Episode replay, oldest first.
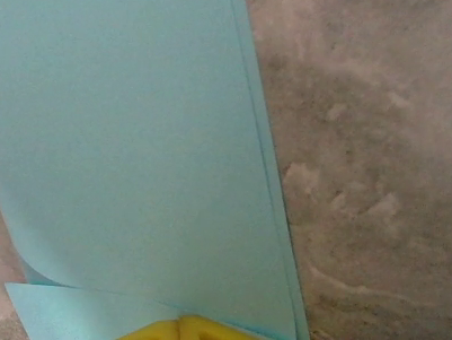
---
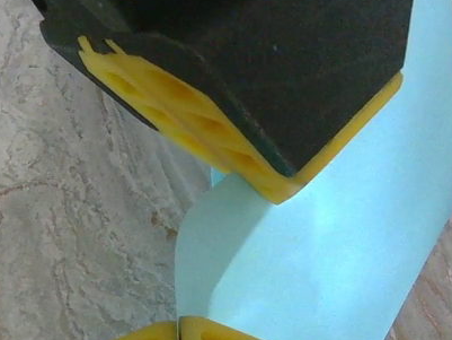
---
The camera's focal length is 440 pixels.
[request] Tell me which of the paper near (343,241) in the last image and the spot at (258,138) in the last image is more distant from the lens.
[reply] paper near (343,241) in the last image
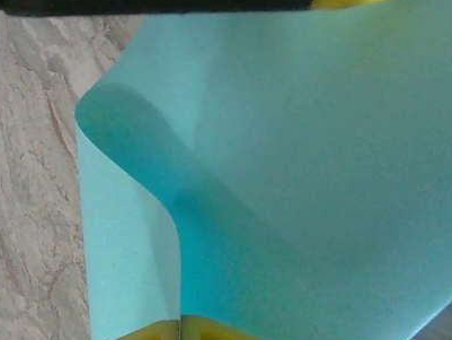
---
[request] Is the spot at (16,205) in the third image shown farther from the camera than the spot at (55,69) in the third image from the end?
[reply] yes
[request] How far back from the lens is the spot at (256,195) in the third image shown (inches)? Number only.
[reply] 4.0
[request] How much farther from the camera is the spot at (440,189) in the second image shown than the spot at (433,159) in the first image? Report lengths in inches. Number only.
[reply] 5.7
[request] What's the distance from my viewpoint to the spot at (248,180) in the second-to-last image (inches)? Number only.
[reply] 3.9
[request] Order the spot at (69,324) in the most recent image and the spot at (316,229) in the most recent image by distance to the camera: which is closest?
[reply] spot at (316,229) in the most recent image
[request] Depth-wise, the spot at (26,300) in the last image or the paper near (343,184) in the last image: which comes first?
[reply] paper near (343,184) in the last image
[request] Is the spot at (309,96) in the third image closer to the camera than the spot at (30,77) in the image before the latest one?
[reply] yes
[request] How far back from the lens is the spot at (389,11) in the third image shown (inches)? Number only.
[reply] 3.3
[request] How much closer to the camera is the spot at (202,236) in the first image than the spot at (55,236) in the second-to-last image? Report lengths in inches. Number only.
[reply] 2.2
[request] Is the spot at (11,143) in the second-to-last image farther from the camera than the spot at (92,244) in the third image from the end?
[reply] yes
